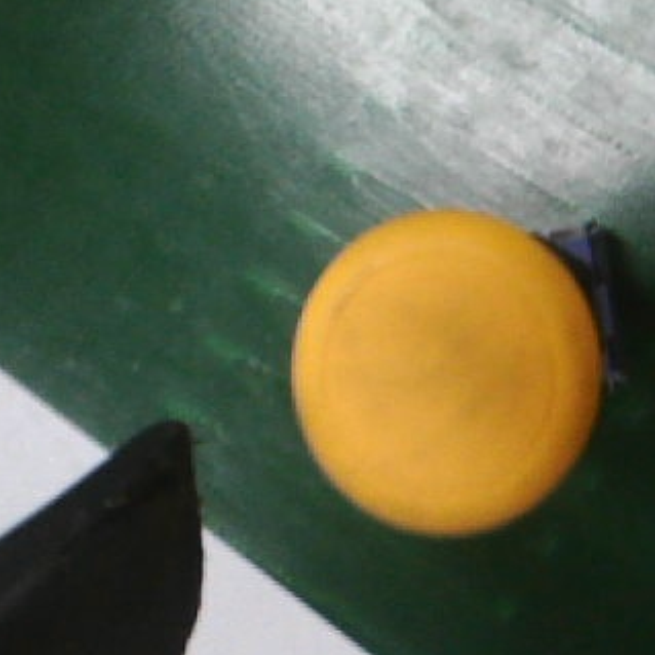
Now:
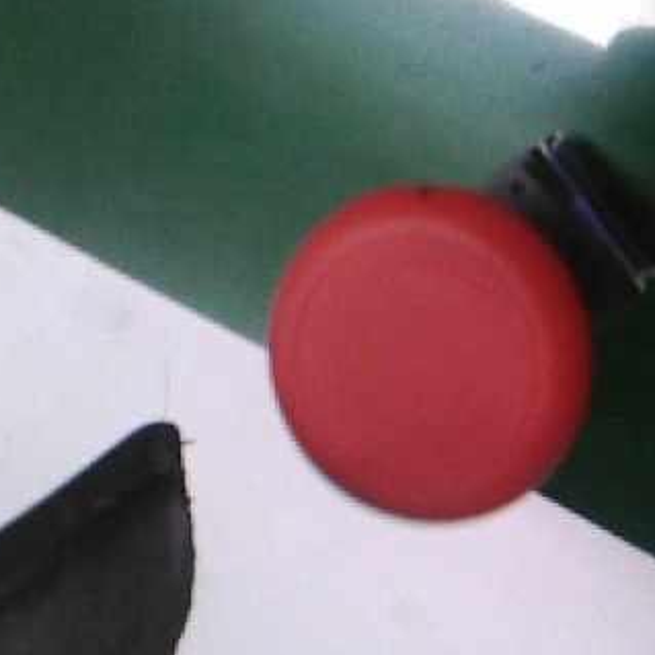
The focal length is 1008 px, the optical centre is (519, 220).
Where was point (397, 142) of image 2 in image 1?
hidden
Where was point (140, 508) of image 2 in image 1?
on the gripper
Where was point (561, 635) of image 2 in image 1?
out of view
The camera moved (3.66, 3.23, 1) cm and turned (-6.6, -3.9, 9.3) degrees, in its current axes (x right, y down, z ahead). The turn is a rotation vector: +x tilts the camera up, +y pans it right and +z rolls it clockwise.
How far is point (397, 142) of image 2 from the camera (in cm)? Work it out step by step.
Match in image 1: hidden, so can't triangulate
Depth by eye ≈ 18.8 cm
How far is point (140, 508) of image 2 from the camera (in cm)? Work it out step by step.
Match in image 1: it moves with the camera, so can't triangulate
Depth by eye ≈ 10.0 cm
